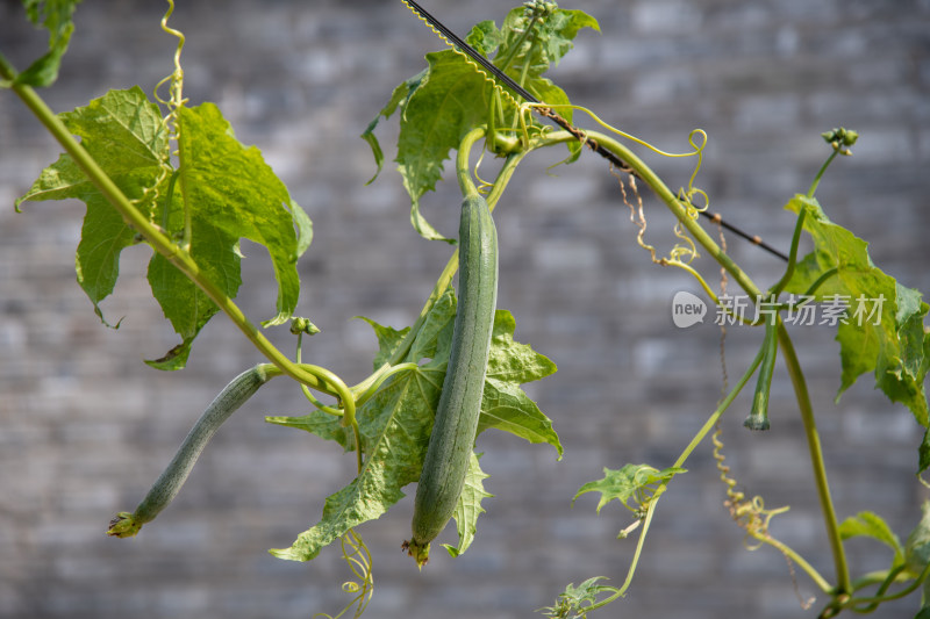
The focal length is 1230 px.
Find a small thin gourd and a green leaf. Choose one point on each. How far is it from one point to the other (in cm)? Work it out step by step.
Small thin gourd: at (459, 380), depth ~ 76.3 cm
Green leaf: at (161, 196), depth ~ 82.6 cm
Gap in the image plane ~ 23.5 cm
Depth gap = 82.6 - 76.3 = 6.3 cm
Straight-line distance = sqrt(gap in the image plane**2 + depth gap**2) = sqrt(23.5**2 + 6.3**2) = 24.3 cm
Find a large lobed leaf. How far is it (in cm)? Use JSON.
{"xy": [414, 425], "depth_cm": 82.5}
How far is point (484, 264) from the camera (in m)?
0.775
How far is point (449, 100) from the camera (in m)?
0.968
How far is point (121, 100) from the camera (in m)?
0.769
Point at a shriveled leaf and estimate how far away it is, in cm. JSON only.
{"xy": [627, 483], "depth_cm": 92.4}
